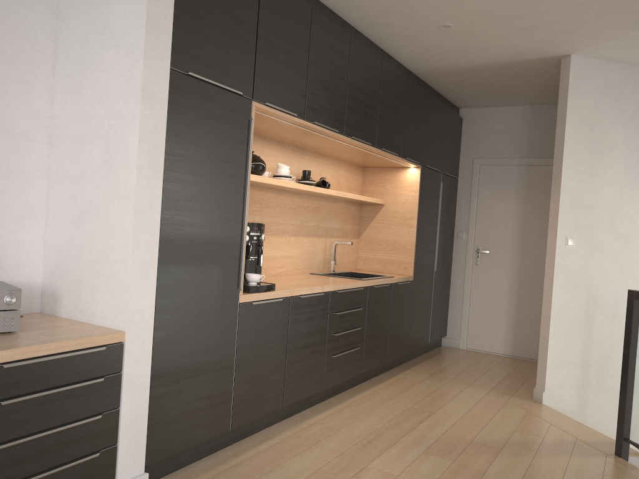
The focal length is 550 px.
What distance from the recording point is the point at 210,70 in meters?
2.66

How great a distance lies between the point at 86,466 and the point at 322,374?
188cm

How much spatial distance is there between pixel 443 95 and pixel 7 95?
4330 millimetres

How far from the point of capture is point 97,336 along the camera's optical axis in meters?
2.21

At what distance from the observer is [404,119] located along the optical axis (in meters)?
4.78

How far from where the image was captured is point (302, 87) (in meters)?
3.37

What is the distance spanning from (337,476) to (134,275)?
56.2 inches

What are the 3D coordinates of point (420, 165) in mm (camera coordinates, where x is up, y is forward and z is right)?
(693, 5189, 945)

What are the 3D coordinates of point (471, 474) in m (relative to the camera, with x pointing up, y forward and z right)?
(-1.24, 2.91, 0.80)

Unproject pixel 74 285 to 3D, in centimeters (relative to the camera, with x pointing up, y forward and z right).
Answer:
(-21, 251, -111)

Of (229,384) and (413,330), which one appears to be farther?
(413,330)

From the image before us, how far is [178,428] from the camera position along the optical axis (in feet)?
8.67

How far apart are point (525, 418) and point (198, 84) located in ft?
10.3

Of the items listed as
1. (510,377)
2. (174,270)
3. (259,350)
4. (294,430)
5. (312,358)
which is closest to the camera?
(174,270)

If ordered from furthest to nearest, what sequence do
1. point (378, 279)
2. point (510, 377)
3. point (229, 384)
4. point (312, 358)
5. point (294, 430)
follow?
point (510, 377), point (378, 279), point (312, 358), point (294, 430), point (229, 384)

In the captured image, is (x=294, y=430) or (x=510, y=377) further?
(x=510, y=377)

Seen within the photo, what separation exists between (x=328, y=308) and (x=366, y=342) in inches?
29.5

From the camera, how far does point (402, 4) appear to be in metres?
3.53

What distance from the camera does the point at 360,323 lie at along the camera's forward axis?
430 cm

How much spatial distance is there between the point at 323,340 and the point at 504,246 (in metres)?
3.01

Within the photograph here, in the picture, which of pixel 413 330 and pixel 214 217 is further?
pixel 413 330

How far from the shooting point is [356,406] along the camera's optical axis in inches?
154

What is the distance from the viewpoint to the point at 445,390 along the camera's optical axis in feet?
14.7
